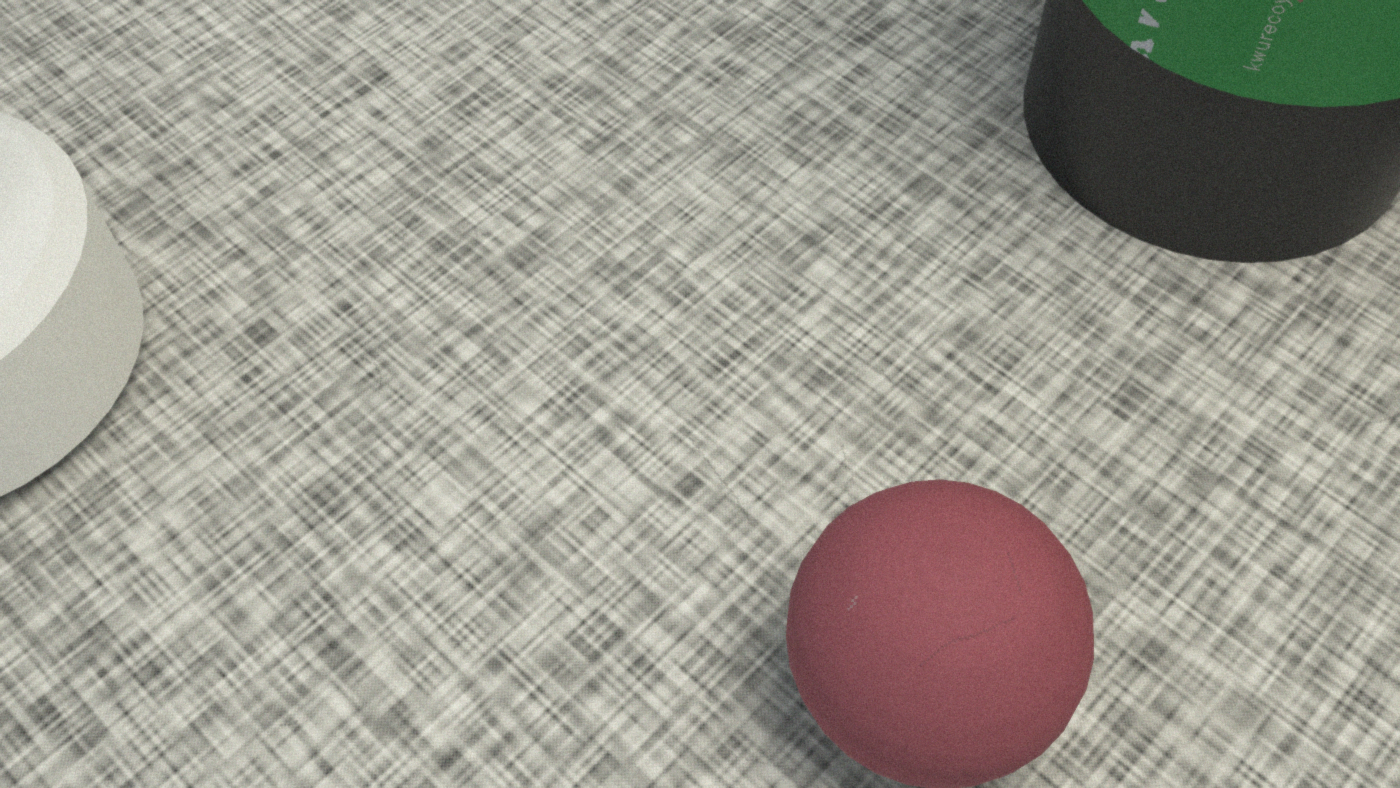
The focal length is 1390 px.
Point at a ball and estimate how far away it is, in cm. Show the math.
Location: (940, 634)
Opposite edges: (786, 633), (1093, 633)
Size in the image = 1093 − 786 = 307 px
Actual size ≈ 4.1 cm
Depth = focal length × actual size ÷ size in the image = 1390 × 4.1 ÷ 307 = 18.6 cm
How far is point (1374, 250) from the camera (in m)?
0.26
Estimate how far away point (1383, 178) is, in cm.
25.0
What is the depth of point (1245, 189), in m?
0.25
